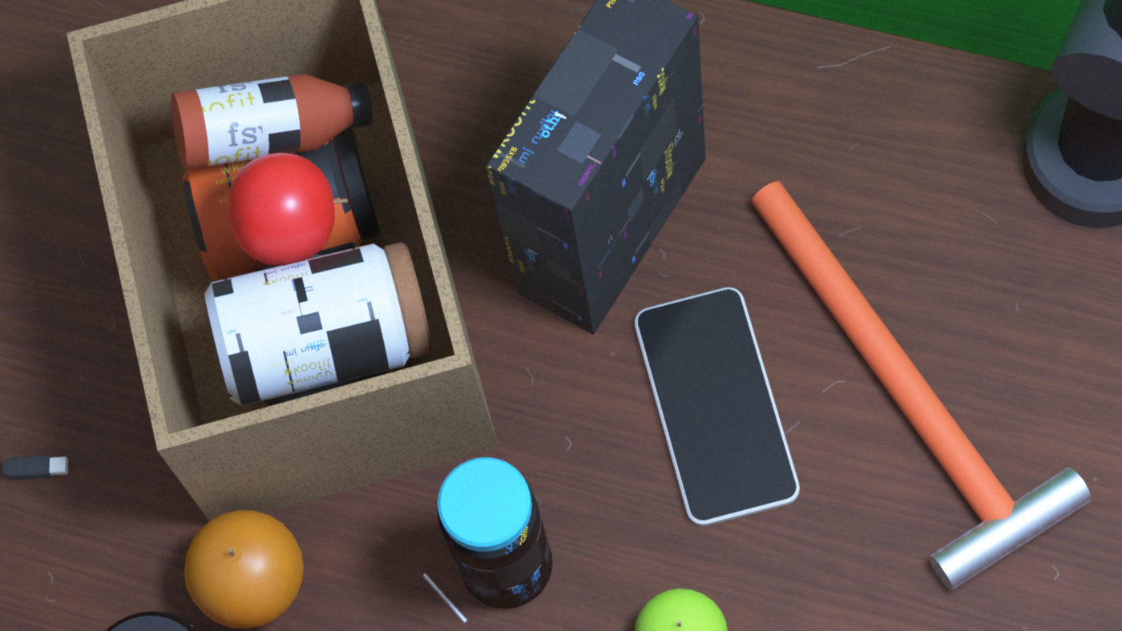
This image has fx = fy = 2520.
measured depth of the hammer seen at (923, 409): 167 cm
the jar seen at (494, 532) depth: 153 cm
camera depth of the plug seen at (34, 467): 172 cm
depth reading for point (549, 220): 157 cm
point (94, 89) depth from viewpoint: 165 cm
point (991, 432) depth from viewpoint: 169 cm
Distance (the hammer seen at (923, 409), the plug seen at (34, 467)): 60 cm
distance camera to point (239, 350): 157 cm
